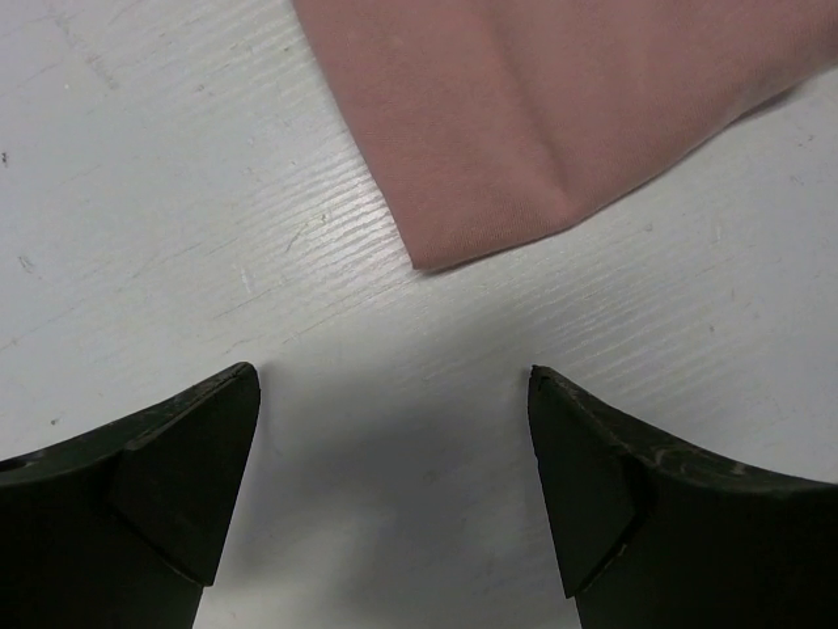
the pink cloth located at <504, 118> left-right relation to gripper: right
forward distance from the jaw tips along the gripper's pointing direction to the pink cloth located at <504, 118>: 51 millimeters
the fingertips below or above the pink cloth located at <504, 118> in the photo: below
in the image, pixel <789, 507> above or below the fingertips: below
